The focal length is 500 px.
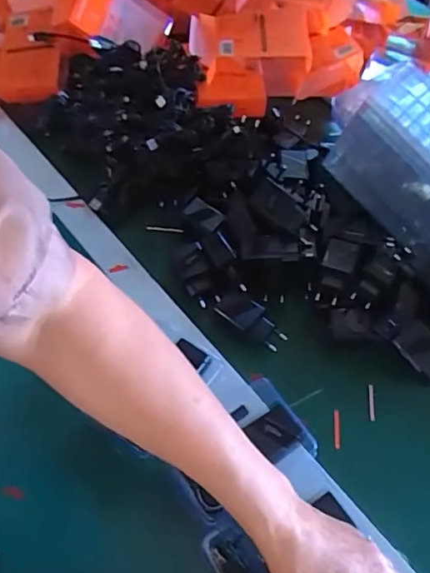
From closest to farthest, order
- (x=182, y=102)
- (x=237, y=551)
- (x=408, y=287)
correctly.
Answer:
(x=237, y=551) < (x=408, y=287) < (x=182, y=102)

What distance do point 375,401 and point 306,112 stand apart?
46.3 cm

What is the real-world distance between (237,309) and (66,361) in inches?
10.17

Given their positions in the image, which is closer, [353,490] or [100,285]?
[100,285]

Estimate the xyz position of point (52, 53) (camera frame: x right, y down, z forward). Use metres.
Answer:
(-0.218, -0.315, 0.727)

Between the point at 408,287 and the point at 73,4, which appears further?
the point at 73,4

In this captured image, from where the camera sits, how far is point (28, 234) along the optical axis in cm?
24.5

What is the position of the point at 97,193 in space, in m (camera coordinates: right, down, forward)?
(-0.142, -0.111, 0.634)

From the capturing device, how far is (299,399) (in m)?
0.501

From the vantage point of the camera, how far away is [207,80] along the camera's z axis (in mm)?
694

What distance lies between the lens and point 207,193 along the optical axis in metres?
0.634

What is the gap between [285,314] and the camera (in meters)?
0.545

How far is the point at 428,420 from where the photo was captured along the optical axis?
1.626 ft

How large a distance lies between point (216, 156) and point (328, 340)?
268 mm

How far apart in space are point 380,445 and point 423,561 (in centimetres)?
10.9

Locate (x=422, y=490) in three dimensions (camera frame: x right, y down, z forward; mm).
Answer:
(204, 201, 455)

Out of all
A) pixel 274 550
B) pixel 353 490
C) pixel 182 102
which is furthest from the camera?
pixel 182 102

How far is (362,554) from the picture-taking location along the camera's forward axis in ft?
1.050

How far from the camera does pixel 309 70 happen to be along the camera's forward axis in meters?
0.711

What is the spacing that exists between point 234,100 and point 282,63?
0.090 m

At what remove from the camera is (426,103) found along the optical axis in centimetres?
50.9

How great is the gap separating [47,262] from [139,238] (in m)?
0.344

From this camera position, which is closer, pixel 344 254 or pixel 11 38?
pixel 344 254
